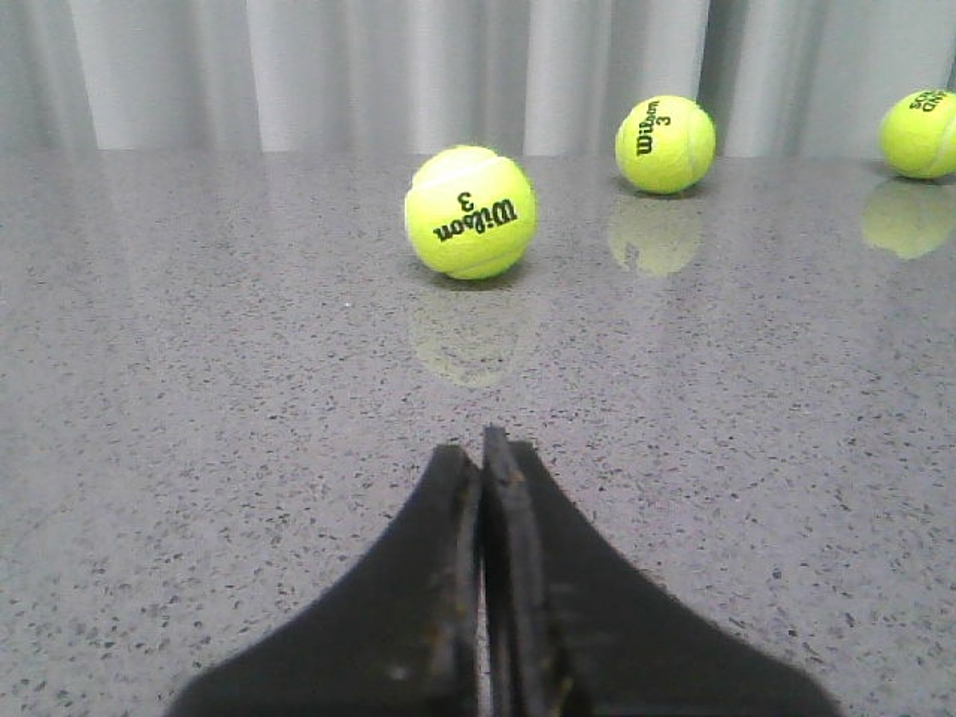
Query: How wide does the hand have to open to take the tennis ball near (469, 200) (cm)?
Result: Approximately 6.5 cm.
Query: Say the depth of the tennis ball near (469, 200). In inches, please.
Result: Depth: 13.9 in.
